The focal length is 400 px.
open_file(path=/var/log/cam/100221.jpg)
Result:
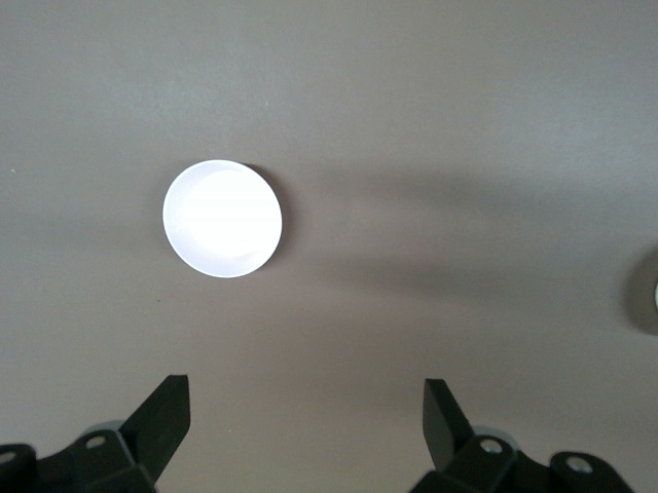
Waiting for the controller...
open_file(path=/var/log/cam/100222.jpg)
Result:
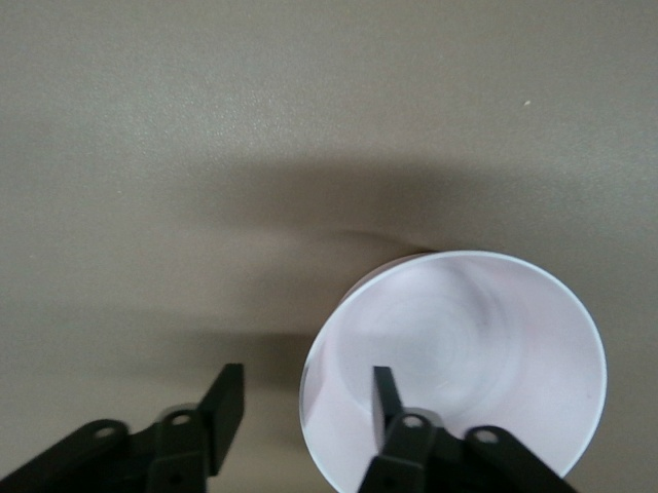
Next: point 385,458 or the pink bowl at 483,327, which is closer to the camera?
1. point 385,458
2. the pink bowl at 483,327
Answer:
1.
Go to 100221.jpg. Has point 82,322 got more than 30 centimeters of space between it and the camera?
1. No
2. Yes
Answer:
2.
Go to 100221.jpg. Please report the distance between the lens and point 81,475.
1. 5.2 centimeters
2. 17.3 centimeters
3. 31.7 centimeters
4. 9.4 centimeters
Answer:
4.
